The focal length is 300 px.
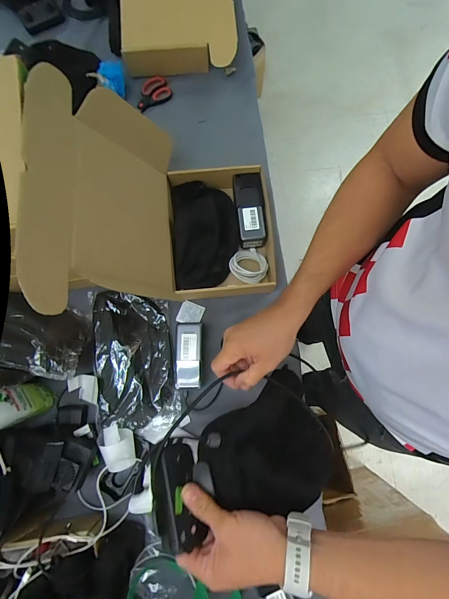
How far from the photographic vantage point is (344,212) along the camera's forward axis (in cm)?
38.1

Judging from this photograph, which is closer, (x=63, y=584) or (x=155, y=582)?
(x=63, y=584)

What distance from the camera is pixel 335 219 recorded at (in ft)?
1.272

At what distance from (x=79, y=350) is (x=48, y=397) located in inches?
4.95

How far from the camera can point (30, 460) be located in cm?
47.5

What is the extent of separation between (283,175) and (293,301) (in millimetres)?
1324

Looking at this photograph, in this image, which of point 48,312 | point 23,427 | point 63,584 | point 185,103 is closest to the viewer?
point 48,312

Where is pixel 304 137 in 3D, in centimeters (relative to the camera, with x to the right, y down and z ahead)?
(40.9, -82.5, 152.3)

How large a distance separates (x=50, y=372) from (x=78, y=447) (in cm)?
13.9

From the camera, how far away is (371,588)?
274 millimetres

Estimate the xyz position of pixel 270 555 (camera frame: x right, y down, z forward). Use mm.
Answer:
(45, 250, 293)

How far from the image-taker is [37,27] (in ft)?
2.521

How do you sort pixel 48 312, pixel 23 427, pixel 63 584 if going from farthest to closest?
1. pixel 23 427
2. pixel 63 584
3. pixel 48 312

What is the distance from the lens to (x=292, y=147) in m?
1.527

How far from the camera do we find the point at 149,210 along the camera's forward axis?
1.911 ft

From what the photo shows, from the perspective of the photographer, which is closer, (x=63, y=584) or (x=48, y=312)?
(x=48, y=312)

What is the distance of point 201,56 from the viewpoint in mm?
708

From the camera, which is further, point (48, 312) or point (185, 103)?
point (185, 103)

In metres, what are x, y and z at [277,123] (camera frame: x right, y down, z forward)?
(0.276, -0.912, 1.554)

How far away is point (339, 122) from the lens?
4.933ft

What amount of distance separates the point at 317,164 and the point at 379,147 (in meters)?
1.272

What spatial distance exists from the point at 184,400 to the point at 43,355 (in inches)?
10.62

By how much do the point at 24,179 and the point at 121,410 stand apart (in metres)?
0.420
